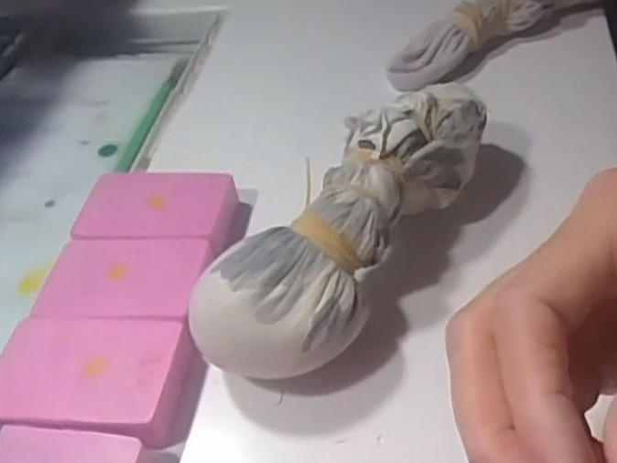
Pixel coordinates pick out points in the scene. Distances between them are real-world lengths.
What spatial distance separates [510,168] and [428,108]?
62mm

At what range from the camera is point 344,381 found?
10.23 inches

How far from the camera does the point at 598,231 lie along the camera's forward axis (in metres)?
0.151

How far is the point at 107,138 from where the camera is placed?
380mm

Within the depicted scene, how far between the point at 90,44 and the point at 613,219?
44.9cm

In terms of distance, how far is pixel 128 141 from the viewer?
376 mm

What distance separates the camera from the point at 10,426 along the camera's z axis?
24.6cm

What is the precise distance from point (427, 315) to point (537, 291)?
129 millimetres

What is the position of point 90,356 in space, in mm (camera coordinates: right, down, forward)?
(-83, 48, 263)

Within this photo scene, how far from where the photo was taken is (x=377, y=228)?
0.258 meters

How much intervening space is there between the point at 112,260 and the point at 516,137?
0.678 feet

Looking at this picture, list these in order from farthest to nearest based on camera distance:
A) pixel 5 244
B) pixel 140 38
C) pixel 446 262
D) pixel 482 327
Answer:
pixel 140 38 → pixel 5 244 → pixel 446 262 → pixel 482 327

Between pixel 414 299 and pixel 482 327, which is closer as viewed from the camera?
pixel 482 327

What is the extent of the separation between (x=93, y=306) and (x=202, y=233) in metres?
0.055

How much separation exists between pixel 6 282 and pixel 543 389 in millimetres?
253

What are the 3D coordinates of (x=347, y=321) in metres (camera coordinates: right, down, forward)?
(0.014, 0.033, 0.245)

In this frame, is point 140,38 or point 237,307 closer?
point 237,307

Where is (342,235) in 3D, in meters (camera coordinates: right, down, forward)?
(0.013, 0.002, 0.254)

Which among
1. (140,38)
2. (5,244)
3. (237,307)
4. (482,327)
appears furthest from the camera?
(140,38)

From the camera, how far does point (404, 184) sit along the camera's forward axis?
0.272m

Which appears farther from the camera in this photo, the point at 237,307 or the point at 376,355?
the point at 376,355

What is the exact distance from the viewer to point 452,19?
15.29 inches

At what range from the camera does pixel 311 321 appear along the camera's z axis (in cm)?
23.7
